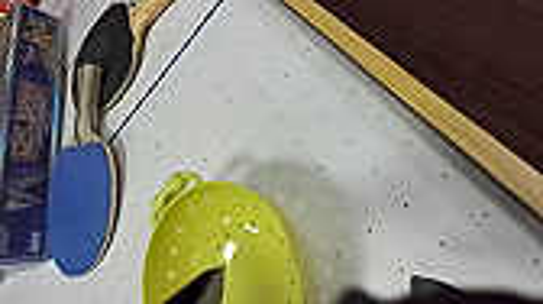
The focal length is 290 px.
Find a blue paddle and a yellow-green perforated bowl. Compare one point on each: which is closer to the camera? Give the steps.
Blue paddle: pixel (82, 208), depth ≈ 33.3 cm
Yellow-green perforated bowl: pixel (221, 228), depth ≈ 21.3 cm
Compare the depths: 21.3 < 33.3
Answer: yellow-green perforated bowl
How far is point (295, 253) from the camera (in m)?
0.149
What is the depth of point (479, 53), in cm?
81.4
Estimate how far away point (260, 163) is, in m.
0.224
